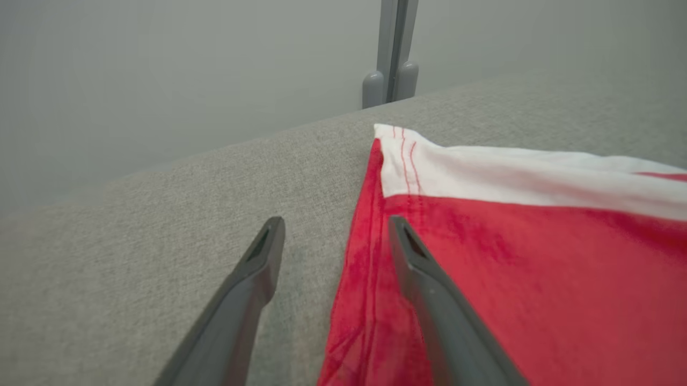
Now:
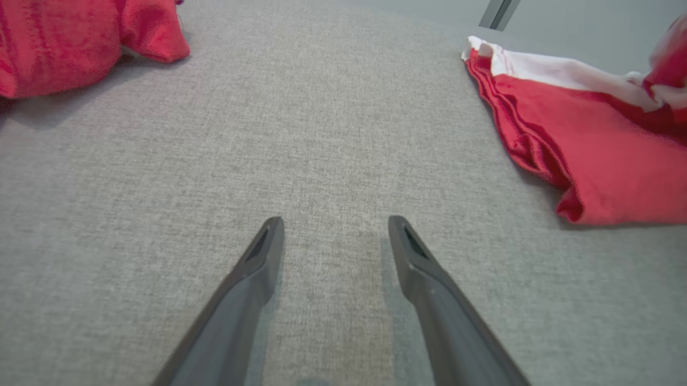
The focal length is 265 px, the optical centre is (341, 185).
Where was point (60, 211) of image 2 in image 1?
out of view
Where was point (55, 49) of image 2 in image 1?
out of view
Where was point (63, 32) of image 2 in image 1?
out of view
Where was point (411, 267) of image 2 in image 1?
on the gripper
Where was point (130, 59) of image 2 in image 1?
out of view
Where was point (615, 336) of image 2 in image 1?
out of view
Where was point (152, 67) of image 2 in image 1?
out of view
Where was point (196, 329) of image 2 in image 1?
on the gripper
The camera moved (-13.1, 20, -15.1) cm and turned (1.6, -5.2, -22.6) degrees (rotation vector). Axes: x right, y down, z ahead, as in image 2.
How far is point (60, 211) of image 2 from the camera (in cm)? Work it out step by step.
Same point in image 1: out of view, so can't triangulate
Depth ≈ 10.3 cm
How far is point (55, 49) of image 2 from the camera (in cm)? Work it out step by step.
Same point in image 1: out of view, so can't triangulate
Depth ≈ 11.5 cm
